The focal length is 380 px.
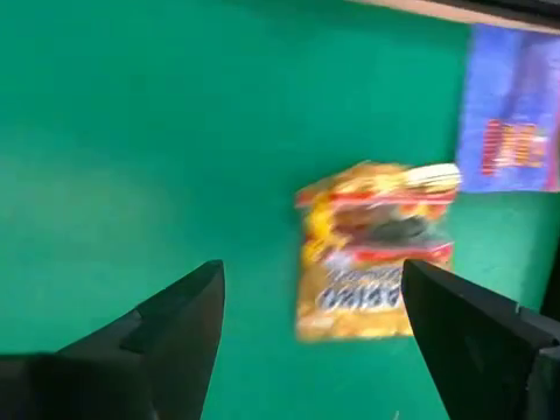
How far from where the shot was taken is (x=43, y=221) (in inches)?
6.71

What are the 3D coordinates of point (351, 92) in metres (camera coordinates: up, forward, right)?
(0.052, 0.169, 0.032)

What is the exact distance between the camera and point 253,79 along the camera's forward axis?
0.547 ft

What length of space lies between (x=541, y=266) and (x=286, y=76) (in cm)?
15.4

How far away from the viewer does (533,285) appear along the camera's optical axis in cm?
18.4

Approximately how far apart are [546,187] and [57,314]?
23.3 cm

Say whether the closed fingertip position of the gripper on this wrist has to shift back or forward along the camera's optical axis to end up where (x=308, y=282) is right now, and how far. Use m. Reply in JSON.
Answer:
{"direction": "forward", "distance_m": 0.066}

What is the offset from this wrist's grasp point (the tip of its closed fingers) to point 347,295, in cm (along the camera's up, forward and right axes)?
(-2.2, 6.8, 1.9)

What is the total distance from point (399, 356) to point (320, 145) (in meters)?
0.111

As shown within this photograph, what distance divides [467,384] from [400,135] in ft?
0.395

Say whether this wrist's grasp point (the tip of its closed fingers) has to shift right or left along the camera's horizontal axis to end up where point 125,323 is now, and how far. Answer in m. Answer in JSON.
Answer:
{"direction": "left", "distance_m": 0.039}

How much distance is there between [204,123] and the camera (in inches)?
6.62

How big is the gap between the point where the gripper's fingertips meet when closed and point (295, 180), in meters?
0.072

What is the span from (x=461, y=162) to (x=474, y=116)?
22 millimetres

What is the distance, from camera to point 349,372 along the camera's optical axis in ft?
0.611

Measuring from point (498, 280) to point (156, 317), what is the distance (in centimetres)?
17.4

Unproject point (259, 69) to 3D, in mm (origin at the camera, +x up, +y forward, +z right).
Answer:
(62, 166, -9)

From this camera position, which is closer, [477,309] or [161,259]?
[477,309]

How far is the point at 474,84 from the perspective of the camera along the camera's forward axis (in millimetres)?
169

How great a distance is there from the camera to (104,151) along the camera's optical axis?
0.551 ft

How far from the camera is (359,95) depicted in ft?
0.555

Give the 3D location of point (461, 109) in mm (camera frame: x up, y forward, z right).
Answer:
(46, 172, 83)

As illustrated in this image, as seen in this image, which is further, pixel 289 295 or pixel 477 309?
pixel 289 295

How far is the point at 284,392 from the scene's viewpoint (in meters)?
0.186
